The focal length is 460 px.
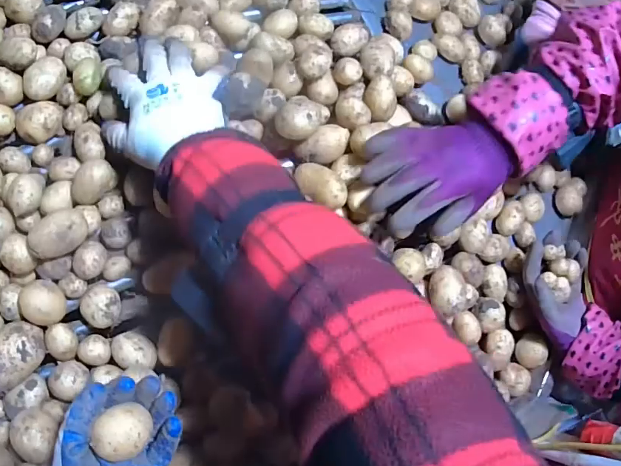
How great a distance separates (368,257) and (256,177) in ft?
0.33

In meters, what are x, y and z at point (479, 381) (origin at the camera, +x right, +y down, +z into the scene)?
(0.083, 0.067, 0.199)

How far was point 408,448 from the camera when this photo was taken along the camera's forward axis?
17.1 centimetres

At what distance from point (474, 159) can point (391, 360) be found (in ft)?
0.98

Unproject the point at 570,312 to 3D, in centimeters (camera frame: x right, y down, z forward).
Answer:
(35.0, 9.0, 52.7)

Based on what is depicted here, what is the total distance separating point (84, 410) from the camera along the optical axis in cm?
31.3

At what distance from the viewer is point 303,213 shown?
0.28 meters

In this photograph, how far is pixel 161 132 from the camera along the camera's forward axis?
0.38 meters

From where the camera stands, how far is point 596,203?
647 millimetres

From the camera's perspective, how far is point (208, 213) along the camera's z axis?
30.1 cm

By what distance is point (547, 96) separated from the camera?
42.2 centimetres

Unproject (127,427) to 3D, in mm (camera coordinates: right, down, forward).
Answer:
(-146, 154, 320)

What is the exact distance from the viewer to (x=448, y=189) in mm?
437

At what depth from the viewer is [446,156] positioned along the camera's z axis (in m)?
0.44

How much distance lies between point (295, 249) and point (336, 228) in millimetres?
32
